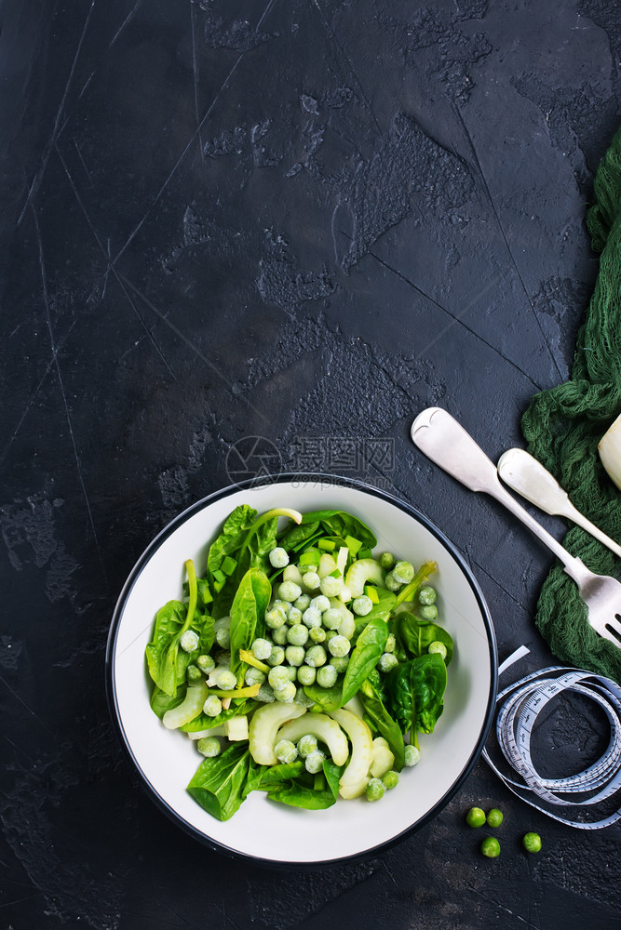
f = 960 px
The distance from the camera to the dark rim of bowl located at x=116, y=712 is 51 centimeters.
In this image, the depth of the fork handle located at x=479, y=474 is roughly 60 centimeters.
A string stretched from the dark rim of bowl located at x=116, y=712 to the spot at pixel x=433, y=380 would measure 28 centimeters.
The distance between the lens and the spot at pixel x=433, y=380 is 61 centimeters.
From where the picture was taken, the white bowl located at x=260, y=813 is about 53 centimeters away.
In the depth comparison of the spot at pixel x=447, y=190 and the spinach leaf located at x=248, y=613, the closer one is the spinach leaf located at x=248, y=613.
